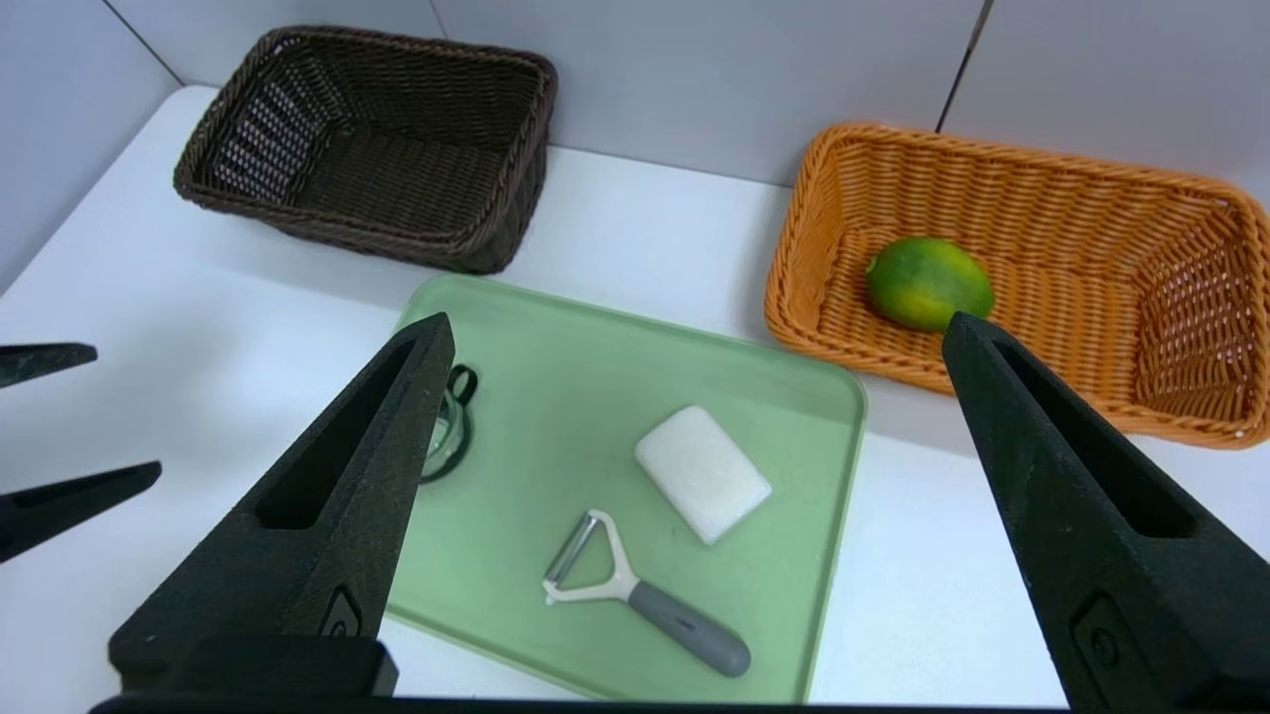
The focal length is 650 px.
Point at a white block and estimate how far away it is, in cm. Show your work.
Location: (703, 475)
Edges: (660, 423), (742, 519)
Size in the image = √((742 - 660)² + (519 - 423)²) = 126 px
Real size ≈ 8.7 cm
Depth = focal length × real size / size in the image = 650 × 8.7 / 126 = 44.9 cm
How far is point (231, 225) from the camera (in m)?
0.631
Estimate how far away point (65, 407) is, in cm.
55.9
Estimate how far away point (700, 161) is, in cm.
58.0
